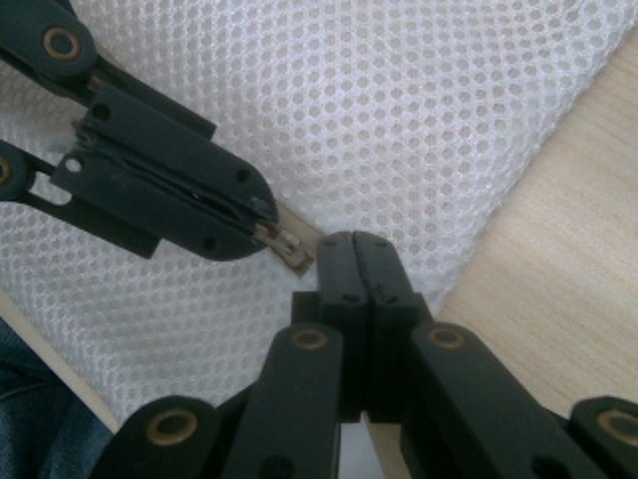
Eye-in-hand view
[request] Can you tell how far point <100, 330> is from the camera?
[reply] Approx. 120 mm.
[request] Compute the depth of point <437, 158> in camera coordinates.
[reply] Approx. 109 mm.
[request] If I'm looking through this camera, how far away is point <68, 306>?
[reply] Approx. 123 mm.
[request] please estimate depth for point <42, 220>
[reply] Approx. 127 mm.
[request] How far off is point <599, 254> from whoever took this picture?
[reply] Approx. 106 mm.
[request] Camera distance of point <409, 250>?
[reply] Approx. 108 mm.
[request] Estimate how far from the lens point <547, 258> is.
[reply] Approx. 108 mm.
